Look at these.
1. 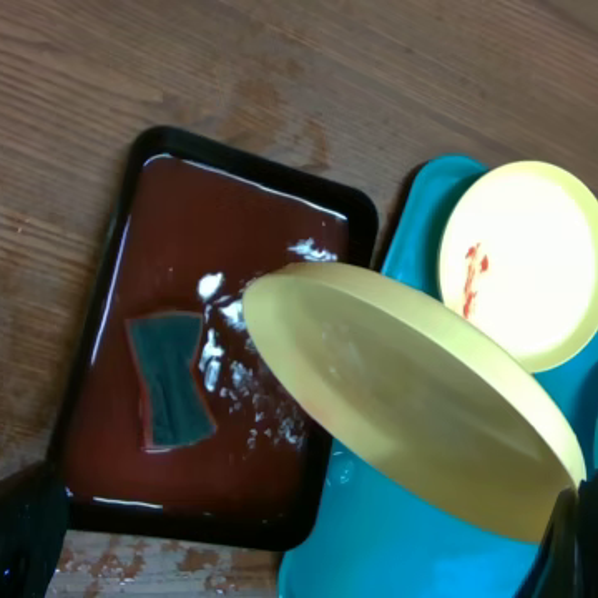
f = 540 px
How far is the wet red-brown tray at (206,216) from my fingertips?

I'd put it at 33.5 centimetres.

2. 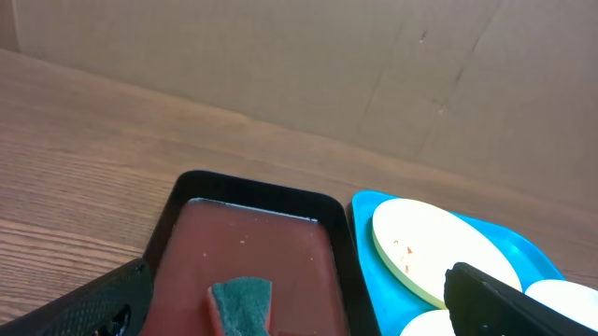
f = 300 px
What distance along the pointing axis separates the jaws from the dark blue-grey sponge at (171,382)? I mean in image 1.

Roughly 25.3 centimetres.

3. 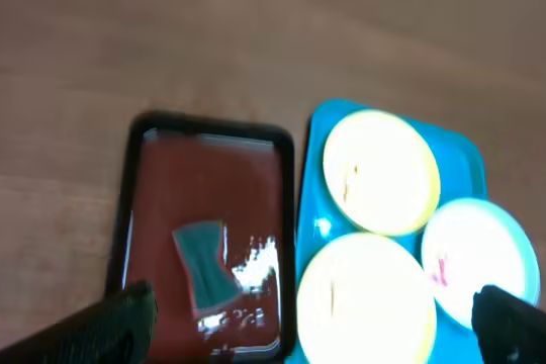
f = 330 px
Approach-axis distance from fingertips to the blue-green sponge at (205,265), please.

Close to 21.7 centimetres.

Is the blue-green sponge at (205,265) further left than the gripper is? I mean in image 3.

yes

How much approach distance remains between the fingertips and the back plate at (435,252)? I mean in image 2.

23.5 centimetres more.

